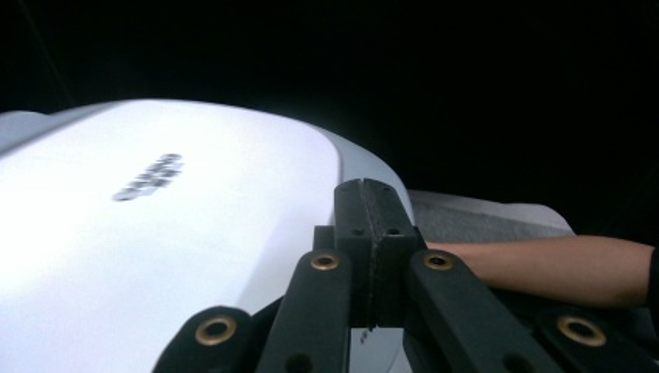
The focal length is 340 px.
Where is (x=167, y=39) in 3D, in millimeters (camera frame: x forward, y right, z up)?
(1146, -556, 504)

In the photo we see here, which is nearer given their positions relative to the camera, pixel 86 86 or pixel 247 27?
pixel 247 27

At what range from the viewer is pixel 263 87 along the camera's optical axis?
114.1cm

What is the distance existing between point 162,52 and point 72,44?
0.354 meters

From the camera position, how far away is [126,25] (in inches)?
45.14

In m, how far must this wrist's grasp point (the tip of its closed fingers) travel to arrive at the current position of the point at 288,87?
1.069

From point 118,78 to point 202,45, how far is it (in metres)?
0.401

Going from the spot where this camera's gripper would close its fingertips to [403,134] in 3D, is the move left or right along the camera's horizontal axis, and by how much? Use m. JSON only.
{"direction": "right", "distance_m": 0.236}

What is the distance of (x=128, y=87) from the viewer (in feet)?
4.188

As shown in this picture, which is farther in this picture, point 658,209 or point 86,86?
point 86,86

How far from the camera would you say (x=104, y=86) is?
129.3 centimetres

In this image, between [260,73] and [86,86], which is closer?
[260,73]

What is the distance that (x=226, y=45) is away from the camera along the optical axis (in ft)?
3.595

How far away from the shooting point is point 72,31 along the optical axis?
118.5cm

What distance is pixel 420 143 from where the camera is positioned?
113.6 centimetres

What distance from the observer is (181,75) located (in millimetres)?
1205

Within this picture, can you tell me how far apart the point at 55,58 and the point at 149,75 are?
36.5cm

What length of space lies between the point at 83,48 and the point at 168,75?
1.077 feet

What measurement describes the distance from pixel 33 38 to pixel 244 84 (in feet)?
2.512

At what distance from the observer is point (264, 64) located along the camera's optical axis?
109.3 cm

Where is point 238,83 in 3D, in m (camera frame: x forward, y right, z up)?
(1.157, -0.313, 0.356)

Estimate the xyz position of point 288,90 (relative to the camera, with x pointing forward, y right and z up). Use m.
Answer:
(1.122, -0.138, 0.319)

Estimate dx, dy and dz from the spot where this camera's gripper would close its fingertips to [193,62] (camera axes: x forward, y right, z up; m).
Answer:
(1.049, -0.481, 0.437)

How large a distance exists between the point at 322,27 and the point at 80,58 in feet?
3.082
